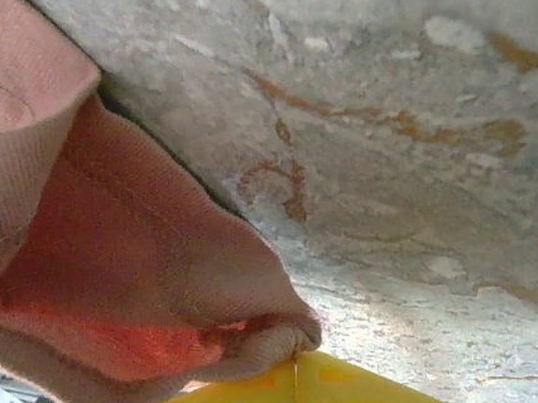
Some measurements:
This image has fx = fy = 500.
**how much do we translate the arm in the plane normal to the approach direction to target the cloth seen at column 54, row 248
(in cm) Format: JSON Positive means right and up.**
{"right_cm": -4.5, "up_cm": 2.3}

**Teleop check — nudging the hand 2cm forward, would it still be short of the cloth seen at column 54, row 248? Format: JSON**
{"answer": false}

